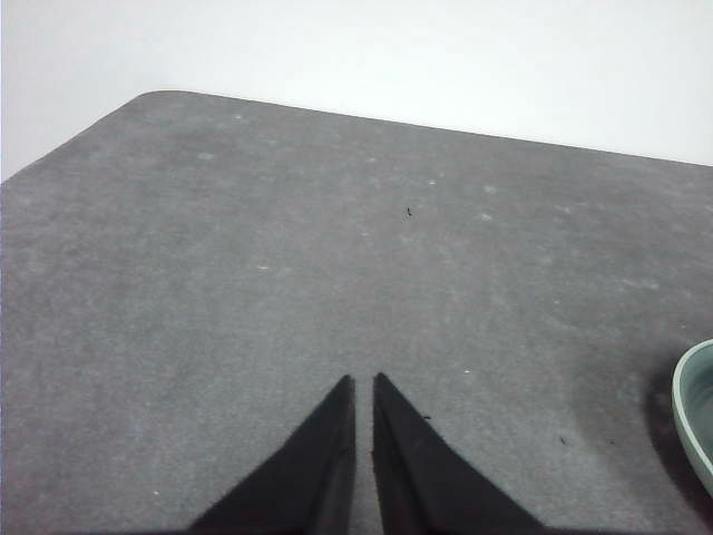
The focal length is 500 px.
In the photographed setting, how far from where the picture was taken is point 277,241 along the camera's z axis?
40.3cm

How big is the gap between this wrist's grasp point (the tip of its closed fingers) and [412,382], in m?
0.175

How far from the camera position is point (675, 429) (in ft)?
0.945

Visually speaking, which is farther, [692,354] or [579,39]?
[579,39]

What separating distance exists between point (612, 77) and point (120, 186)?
0.618m

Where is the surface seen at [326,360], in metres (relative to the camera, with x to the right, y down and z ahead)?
(-0.022, 0.055, 0.298)

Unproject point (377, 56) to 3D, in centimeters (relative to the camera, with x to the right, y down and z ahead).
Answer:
(1.6, -28.0, 67.0)

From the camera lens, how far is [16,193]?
412 millimetres

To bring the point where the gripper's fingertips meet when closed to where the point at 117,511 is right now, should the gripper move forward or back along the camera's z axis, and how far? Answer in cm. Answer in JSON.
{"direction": "forward", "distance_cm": 8.6}

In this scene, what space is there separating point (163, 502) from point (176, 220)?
24.8 centimetres

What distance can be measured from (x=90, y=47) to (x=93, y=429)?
1.997 ft

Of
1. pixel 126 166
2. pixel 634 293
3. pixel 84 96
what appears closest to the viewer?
pixel 634 293

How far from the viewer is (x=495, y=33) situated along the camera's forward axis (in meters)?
0.652

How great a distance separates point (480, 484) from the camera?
7.6cm

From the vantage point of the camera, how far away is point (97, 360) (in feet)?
0.905

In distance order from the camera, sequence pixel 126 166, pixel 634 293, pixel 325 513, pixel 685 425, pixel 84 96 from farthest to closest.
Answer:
1. pixel 84 96
2. pixel 126 166
3. pixel 634 293
4. pixel 685 425
5. pixel 325 513

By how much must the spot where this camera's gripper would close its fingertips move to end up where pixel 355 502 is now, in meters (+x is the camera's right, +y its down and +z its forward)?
(-0.005, 0.074, 0.103)

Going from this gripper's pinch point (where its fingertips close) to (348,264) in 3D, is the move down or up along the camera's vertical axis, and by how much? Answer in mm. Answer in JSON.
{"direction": "up", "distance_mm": 32}

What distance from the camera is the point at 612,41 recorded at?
0.654 m

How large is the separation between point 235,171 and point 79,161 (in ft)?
0.465

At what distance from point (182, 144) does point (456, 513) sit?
0.546 meters

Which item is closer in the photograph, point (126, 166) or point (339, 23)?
point (126, 166)

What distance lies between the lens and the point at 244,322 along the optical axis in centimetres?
31.6

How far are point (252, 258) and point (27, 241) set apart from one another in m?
0.156

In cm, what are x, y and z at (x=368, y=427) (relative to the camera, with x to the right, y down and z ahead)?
(0.2, 8.2, 26.1)

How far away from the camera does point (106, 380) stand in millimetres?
265

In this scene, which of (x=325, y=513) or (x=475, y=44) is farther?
(x=475, y=44)
